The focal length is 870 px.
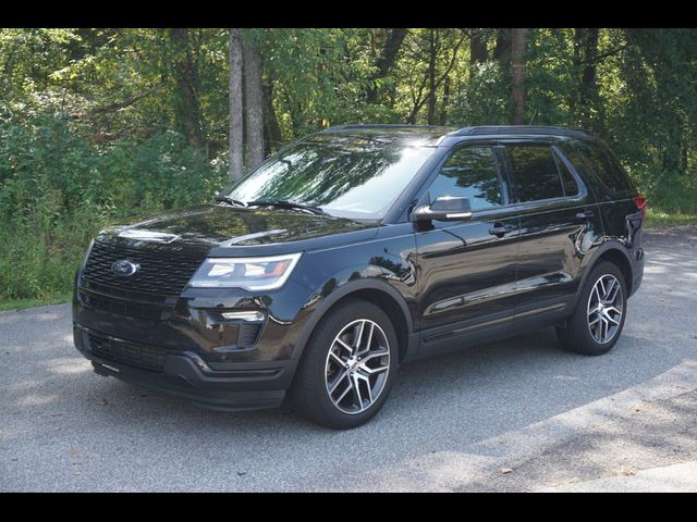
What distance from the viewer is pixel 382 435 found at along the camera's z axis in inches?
212

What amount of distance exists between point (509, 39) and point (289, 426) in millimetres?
17691

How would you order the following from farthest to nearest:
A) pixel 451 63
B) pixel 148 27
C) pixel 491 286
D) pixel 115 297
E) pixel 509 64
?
1. pixel 451 63
2. pixel 509 64
3. pixel 148 27
4. pixel 491 286
5. pixel 115 297

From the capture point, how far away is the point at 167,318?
5.07 m

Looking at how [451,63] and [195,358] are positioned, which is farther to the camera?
[451,63]

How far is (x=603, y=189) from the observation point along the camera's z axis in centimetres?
756

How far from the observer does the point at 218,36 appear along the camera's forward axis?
50.2ft

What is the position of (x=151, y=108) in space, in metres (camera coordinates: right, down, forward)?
(-4.12, -3.21, 18.31)

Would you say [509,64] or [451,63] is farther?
[451,63]

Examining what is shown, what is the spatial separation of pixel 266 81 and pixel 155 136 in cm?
310

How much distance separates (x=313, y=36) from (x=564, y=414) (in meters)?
9.27

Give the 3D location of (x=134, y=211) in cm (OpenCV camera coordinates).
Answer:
(-308, -71, 1256)

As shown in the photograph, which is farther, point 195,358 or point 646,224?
point 646,224

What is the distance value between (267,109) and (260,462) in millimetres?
14419

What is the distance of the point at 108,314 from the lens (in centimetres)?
538

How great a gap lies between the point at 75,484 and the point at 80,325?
55.0 inches

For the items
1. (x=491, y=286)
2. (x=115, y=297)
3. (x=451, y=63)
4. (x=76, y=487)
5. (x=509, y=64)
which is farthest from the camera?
(x=451, y=63)

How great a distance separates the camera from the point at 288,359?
509cm

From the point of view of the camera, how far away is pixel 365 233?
5.57 m

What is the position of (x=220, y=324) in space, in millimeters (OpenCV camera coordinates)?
(-730, 364, 4984)

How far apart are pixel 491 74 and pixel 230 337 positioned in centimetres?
1596

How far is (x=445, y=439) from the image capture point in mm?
5324

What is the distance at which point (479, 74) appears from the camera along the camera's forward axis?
2005cm
